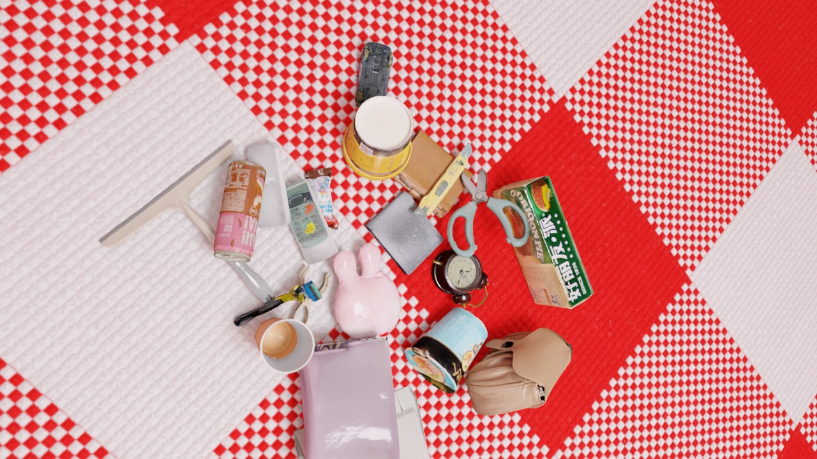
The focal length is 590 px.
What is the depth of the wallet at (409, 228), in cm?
103.6
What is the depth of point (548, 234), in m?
1.053
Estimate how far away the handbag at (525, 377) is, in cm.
101.3
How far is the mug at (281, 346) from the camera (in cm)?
89.3
